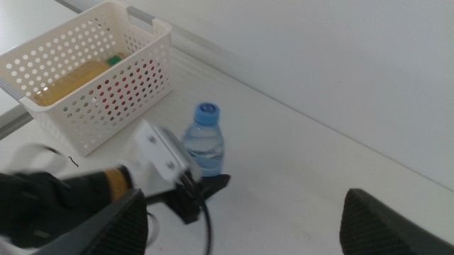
The lateral move that lines the hand up with the bottle at [202, 138] is 34mm left.
Along the tool axis, the bottle at [202, 138] sits beyond the tool tip by 239mm.
